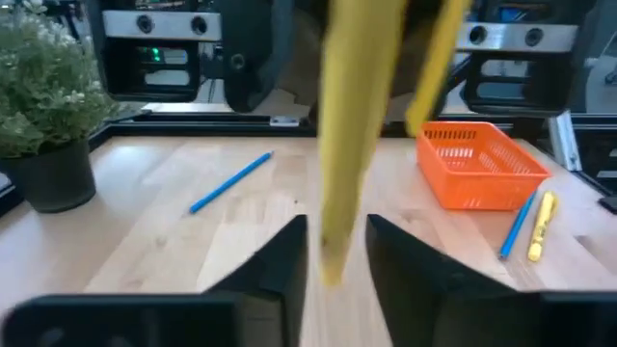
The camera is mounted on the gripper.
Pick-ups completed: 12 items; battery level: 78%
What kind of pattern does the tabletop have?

It has a light wood-grain pattern.

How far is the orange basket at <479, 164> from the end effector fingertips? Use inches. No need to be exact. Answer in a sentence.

The orange basket at <479, 164> is 16 inches away.

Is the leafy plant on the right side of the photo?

No, it's on the left.

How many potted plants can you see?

One.

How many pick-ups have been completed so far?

12 items.

